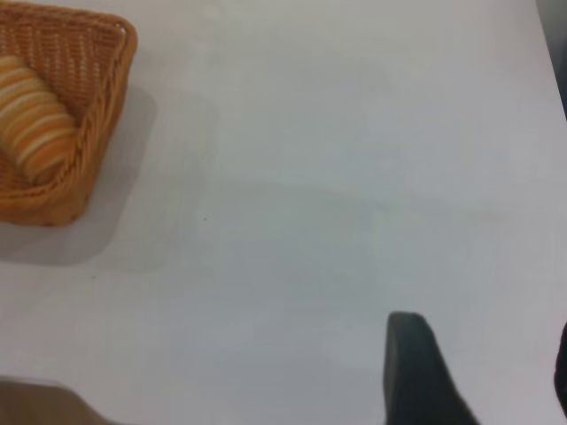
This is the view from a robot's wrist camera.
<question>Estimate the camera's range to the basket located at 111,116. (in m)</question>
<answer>approx. 0.427 metres</answer>
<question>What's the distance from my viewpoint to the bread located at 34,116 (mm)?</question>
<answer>approx. 448 millimetres</answer>
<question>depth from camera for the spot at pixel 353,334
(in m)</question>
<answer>approx. 0.437 metres</answer>
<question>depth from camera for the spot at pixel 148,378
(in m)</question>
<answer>approx. 0.408 metres</answer>
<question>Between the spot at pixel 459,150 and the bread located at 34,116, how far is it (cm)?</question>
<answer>approx. 39.4 centimetres</answer>
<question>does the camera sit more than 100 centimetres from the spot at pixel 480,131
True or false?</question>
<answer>false</answer>
